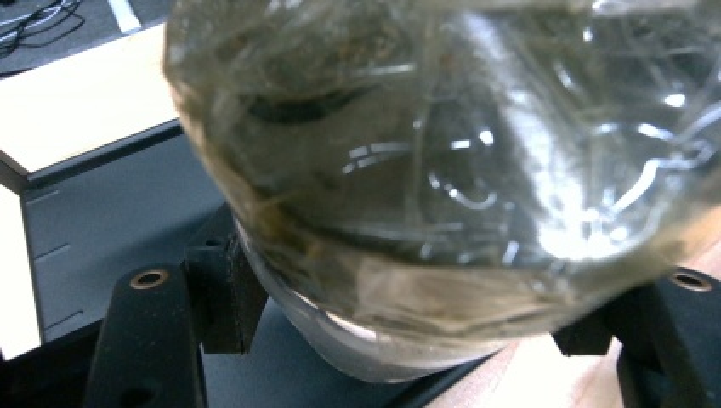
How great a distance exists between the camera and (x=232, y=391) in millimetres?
145

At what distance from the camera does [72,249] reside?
0.181m

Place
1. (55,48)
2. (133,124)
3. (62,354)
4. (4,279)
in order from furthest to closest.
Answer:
(55,48)
(133,124)
(4,279)
(62,354)

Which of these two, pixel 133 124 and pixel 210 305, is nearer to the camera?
pixel 210 305

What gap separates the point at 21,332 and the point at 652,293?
0.792ft

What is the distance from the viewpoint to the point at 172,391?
50mm

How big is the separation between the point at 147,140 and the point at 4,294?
0.103 meters

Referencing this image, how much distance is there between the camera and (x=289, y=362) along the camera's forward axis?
15.0 cm

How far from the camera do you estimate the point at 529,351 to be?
162 mm

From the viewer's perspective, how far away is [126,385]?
5.1 centimetres

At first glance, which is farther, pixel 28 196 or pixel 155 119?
pixel 155 119

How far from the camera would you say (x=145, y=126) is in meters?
0.241

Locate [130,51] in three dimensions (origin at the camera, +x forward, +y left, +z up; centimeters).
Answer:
(28.7, 18.1, 12.0)

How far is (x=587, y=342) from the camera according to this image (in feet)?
0.263

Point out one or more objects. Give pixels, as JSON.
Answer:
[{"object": "jar", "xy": [442, 170]}]

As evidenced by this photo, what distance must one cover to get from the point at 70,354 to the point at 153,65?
0.886 ft

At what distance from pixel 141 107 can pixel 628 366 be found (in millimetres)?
288

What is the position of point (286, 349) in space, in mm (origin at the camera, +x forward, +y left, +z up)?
(153, 31, -60)
